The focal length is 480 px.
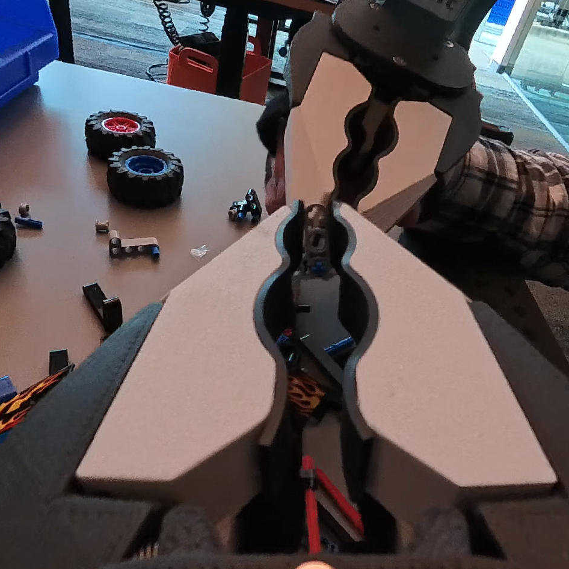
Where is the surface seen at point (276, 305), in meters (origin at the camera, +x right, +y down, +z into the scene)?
(-0.001, 0.004, 0.102)

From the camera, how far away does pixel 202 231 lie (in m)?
0.363

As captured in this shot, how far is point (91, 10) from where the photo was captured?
2.979m

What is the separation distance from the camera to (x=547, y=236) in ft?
1.172

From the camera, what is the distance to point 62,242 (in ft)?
1.076

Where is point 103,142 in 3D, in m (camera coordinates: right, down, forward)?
(-0.146, -0.118, 0.400)

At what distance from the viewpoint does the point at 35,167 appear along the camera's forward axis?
38.6 cm

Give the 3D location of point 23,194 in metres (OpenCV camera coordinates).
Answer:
(-0.186, -0.067, 0.358)

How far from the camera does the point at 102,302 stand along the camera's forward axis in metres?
0.264

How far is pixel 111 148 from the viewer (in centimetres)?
40.4

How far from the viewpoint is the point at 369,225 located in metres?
0.118

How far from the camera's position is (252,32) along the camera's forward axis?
289.1 cm

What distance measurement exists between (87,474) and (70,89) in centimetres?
52.4
